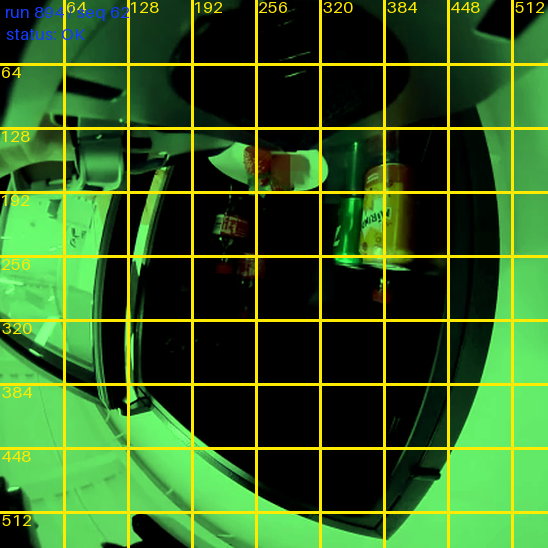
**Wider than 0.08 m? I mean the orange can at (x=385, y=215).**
No.

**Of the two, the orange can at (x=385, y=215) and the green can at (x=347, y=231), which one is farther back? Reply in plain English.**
The green can, by depth.

